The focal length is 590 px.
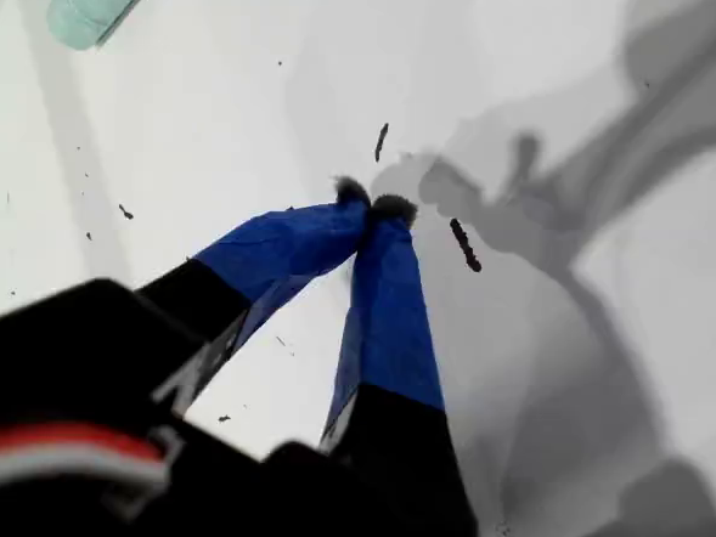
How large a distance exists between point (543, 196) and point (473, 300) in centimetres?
4.0

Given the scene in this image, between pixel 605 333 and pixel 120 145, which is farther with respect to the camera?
pixel 120 145

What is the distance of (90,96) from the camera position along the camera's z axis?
0.285 meters

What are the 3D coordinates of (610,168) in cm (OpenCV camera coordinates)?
(6.8, -2.7, 16.1)

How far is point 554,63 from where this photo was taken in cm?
16.4

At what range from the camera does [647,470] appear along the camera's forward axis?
0.553 ft

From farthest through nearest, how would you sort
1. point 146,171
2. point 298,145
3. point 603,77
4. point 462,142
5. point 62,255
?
point 62,255, point 146,171, point 298,145, point 462,142, point 603,77

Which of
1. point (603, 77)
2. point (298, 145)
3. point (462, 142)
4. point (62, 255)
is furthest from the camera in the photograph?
point (62, 255)

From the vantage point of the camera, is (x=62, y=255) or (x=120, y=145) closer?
(x=120, y=145)

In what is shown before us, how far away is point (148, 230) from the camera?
0.910 ft

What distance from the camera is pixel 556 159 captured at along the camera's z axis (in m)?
0.168

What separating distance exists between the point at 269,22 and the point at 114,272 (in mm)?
150

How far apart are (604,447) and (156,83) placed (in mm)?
222

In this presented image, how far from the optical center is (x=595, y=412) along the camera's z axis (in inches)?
6.86

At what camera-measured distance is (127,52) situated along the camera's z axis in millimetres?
265

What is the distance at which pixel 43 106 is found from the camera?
30.8cm

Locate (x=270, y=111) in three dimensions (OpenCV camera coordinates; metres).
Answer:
(-0.033, -0.059, 0.224)

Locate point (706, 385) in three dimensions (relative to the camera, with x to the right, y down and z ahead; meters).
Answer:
(0.091, 0.031, 0.156)

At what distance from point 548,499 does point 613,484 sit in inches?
0.84

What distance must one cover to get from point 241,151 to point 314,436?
117 mm

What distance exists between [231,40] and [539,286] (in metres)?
0.147

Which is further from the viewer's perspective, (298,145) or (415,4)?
(298,145)

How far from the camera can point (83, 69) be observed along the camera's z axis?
0.284 metres
